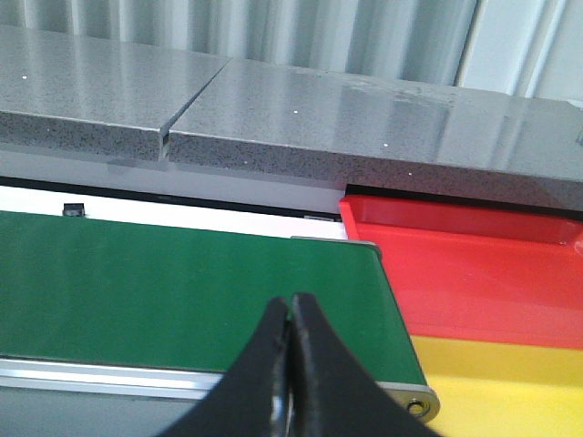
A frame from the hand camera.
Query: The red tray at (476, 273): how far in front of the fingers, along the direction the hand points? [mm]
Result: Around 342 millimeters forward.
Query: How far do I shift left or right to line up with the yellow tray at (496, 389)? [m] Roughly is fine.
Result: I'd say 0.15 meters right.
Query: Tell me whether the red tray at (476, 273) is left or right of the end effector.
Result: Right, I think.
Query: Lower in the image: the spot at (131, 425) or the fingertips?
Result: The spot at (131, 425) is lower in the image.
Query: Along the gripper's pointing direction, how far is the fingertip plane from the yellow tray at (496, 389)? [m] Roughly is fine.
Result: Around 0.18 meters forward.
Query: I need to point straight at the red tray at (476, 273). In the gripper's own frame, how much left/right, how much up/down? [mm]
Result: Move 201 millimeters right and 171 millimeters down.
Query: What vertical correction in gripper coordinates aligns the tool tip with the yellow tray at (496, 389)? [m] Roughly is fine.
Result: Shift 0.18 meters down.
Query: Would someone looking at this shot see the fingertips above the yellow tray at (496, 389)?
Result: Yes.
